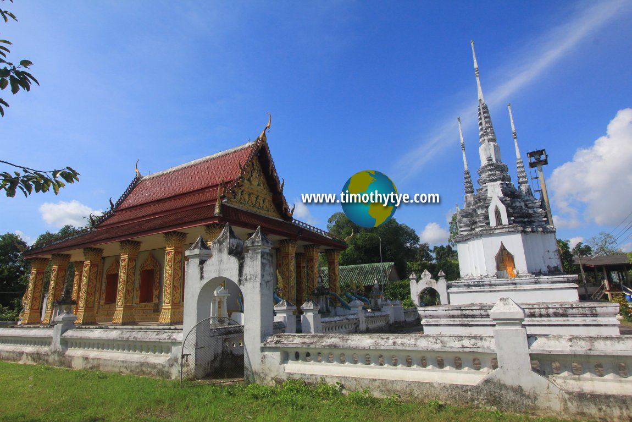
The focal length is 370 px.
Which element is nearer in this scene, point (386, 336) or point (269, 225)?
point (386, 336)

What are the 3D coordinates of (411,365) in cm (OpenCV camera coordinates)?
(123, 198, 475)

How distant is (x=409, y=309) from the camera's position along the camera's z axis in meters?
19.0

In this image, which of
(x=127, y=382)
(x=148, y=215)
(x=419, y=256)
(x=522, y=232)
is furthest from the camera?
(x=419, y=256)

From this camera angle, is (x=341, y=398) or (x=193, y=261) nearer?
(x=341, y=398)

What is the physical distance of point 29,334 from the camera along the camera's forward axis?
1024 cm

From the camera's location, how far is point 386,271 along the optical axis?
32.2 m

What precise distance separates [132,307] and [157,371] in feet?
27.3

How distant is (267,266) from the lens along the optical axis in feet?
20.5

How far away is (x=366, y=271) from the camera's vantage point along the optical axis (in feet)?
109

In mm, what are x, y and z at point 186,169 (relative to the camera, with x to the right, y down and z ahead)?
(-6411, -2069, 18250)

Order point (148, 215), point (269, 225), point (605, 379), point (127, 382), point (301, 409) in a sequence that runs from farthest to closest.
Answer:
point (148, 215) → point (269, 225) → point (127, 382) → point (301, 409) → point (605, 379)

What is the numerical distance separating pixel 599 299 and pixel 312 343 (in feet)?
97.5

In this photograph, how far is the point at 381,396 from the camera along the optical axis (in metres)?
4.70

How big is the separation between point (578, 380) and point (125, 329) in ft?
28.2

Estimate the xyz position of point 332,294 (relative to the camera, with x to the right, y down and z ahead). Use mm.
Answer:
(669, 3335, 14711)

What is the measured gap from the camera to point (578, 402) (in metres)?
3.70

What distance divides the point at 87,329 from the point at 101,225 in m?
10.3

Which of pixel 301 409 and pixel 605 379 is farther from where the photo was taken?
pixel 301 409

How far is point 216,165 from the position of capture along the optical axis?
16.8m

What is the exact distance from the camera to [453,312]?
848cm

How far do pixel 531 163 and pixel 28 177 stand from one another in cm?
3102

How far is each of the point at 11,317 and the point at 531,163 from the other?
1438 inches
